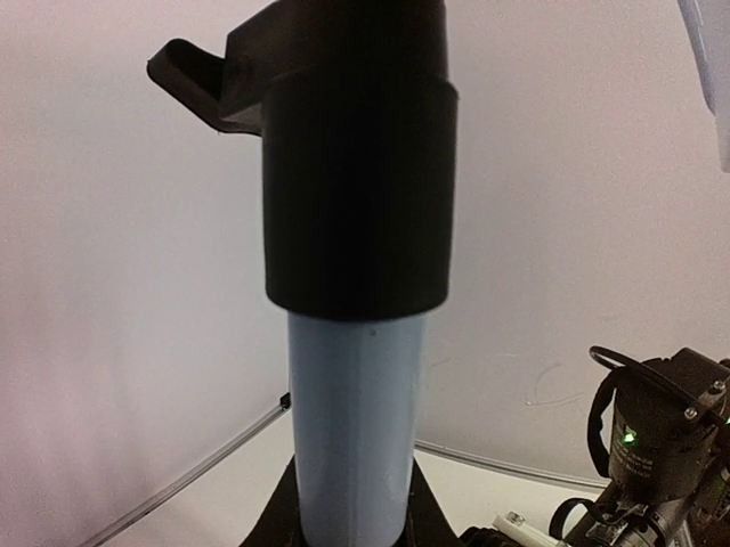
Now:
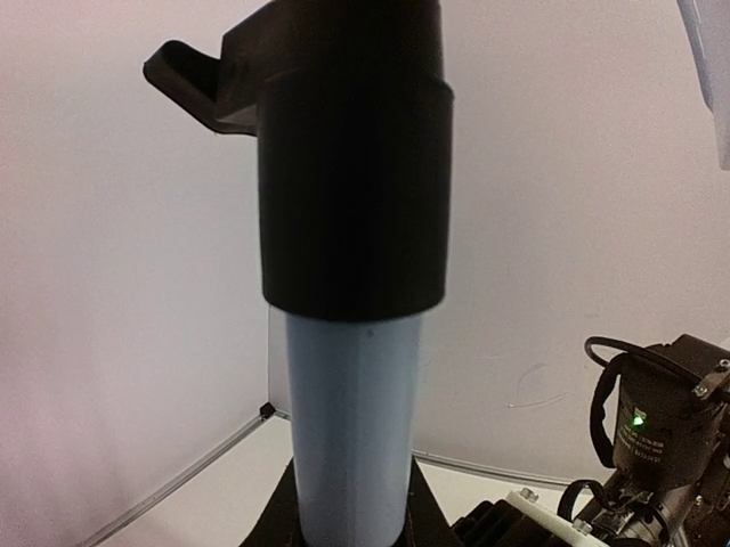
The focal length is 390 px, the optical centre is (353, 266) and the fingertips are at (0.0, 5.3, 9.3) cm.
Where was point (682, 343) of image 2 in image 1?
[682, 358]
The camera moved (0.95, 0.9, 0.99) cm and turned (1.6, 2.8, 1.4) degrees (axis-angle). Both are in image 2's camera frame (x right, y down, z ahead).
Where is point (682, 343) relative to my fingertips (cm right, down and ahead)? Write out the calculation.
Match in image 1: (682, 358)
Lens distortion: too large to triangulate
Estimated depth ≈ 14.3 cm
Right of the camera ≈ 16.4 cm
Down from the camera ≈ 3.8 cm
Offset = (right, down, depth) - fingertips = (16.4, 3.8, 14.3) - (0.0, 5.3, 9.3) = (16.4, -1.5, 5.0) cm
Is that point where the fingertips would close? no
